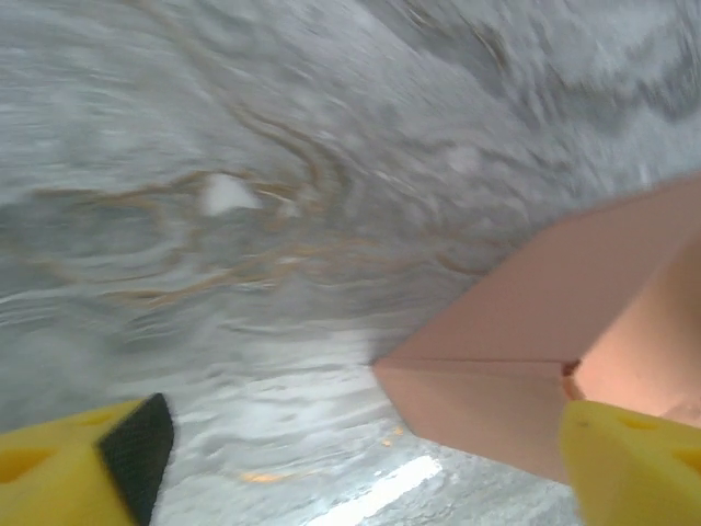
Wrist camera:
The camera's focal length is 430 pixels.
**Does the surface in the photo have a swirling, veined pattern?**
Yes, it does

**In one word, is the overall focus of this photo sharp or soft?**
Soft

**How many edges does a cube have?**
Twelve edges

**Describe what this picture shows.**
An open brownish-pink box sits on a grey marble-patterned surface, with yellow gripper fingers at the lower corners.

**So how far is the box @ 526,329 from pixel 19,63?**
20.2cm

